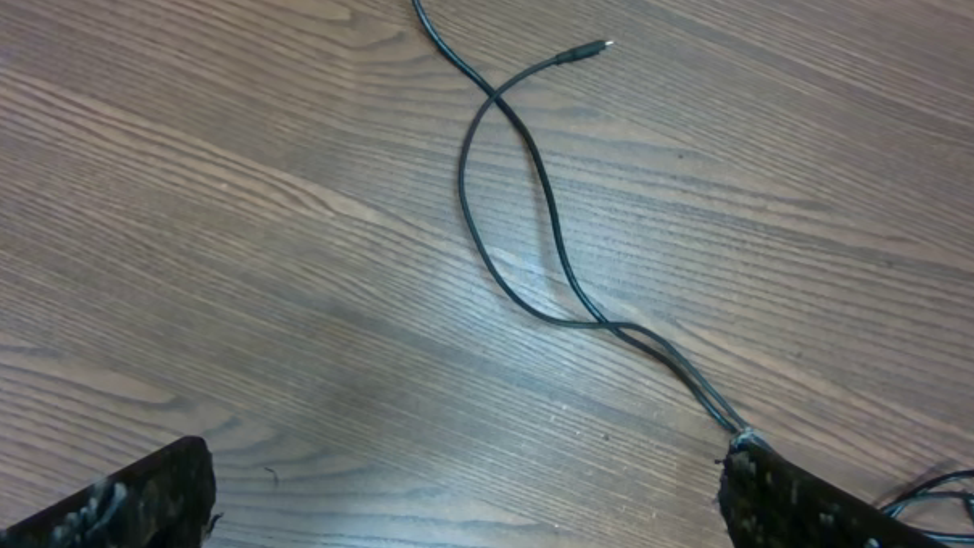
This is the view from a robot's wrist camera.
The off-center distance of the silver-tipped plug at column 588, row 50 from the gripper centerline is 8.3 cm right.
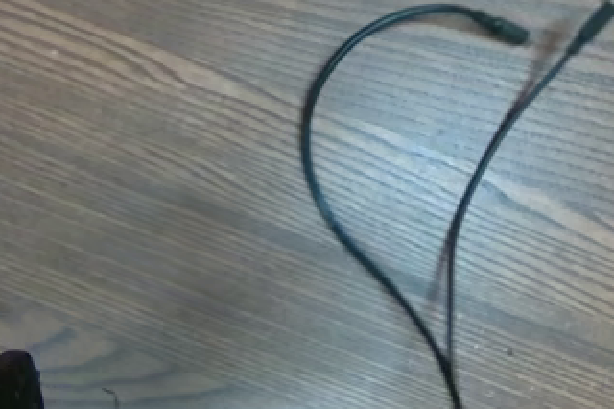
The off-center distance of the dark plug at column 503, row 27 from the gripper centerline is 9.1 cm right.
